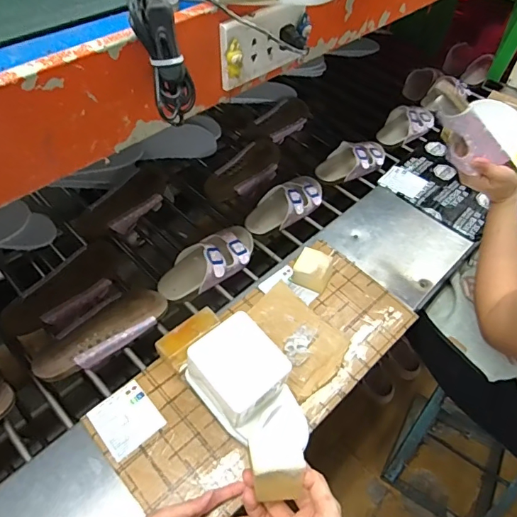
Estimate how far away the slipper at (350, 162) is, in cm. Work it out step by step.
Edge pixels: (314, 174), (384, 149)
Actual span parallel to the image plane ≈ 17.5 cm
Apparent span = √((384 - 314)² + (174 - 149)²) = 74 px
Focal length ≈ 430 px
Depth = focal length × actual span / apparent span = 430 × 17.5 / 74 = 101.7 cm
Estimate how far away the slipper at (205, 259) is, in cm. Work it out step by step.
Edge pixels: (157, 290), (253, 239)
Actual span parallel to the image plane ≈ 20.1 cm
Apparent span = √((253 - 157)² + (290 - 239)²) = 109 px
Depth = focal length × actual span / apparent span = 430 × 20.1 / 109 = 79.3 cm
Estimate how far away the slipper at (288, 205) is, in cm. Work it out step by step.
Edge pixels: (245, 227), (321, 184)
Actual span parallel to the image plane ≈ 18.5 cm
Apparent span = √((321 - 245)² + (227 - 184)²) = 87 px
Depth = focal length × actual span / apparent span = 430 × 18.5 / 87 = 91.4 cm
